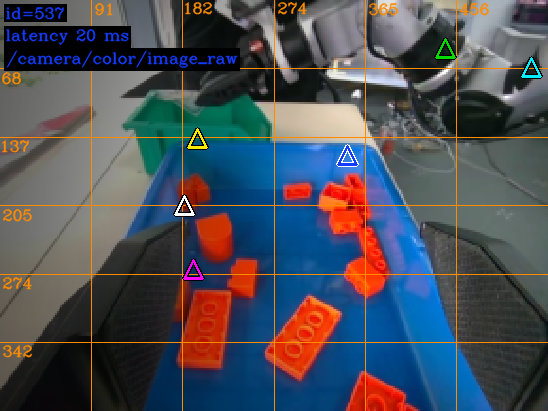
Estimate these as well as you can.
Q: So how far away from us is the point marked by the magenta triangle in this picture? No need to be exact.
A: 12in.
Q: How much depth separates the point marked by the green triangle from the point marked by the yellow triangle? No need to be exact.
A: 3in.
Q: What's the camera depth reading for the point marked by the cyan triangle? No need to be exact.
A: 11in.
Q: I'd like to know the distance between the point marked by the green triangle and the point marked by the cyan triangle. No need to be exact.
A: 3in.
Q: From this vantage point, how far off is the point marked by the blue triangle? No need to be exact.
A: 15in.
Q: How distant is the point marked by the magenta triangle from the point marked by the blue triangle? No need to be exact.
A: 8in.
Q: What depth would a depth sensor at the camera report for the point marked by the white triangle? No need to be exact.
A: 14in.
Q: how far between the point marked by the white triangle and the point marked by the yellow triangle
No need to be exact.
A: 3in.
